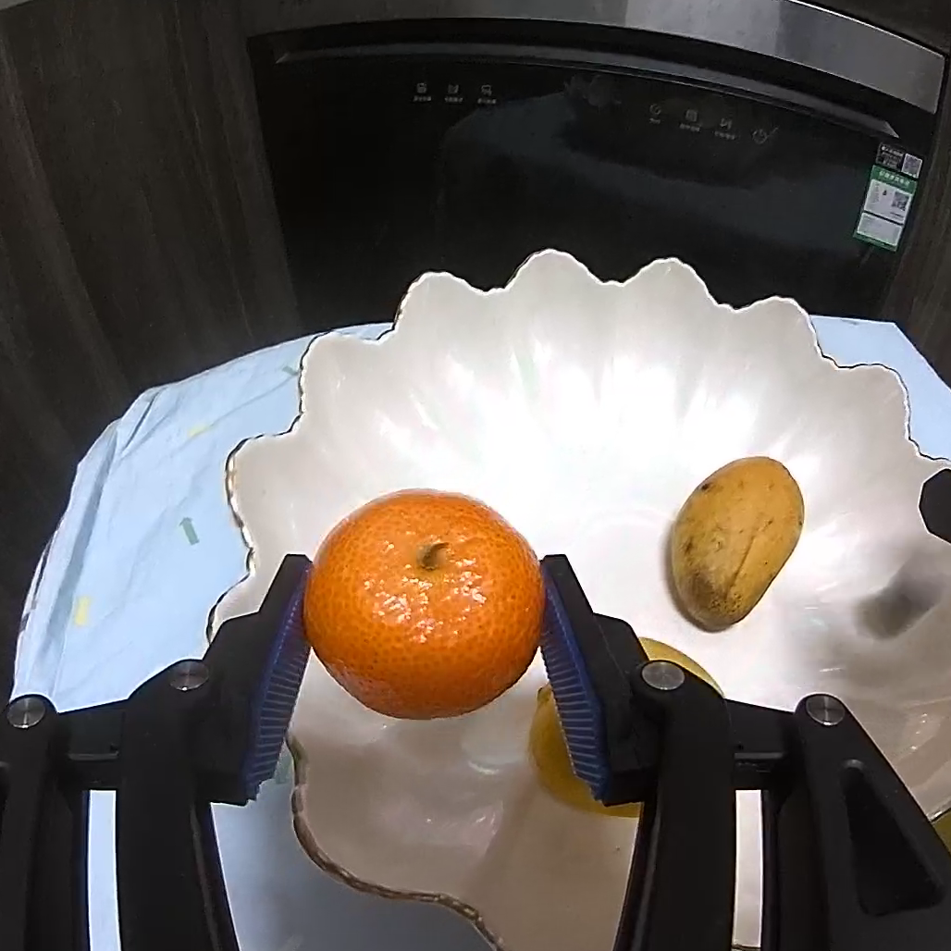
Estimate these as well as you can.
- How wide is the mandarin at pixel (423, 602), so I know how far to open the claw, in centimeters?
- Around 4.3 cm
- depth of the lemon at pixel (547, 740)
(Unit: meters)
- Around 0.139 m
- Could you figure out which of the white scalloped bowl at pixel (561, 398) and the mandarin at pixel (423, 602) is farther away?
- The white scalloped bowl
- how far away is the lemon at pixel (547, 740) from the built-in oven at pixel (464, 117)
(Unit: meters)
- Around 0.440 m
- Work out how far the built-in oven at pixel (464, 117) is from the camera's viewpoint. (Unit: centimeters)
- Around 41.9 cm
